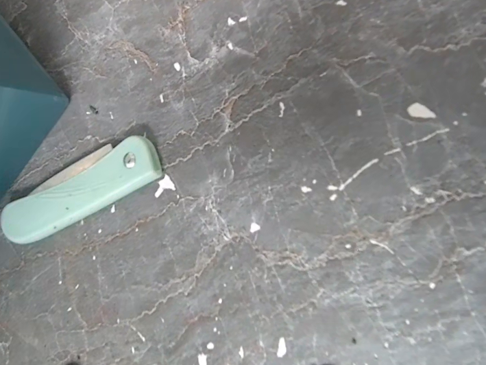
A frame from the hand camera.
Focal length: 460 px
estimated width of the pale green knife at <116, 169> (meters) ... 0.027
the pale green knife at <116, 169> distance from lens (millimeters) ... 215
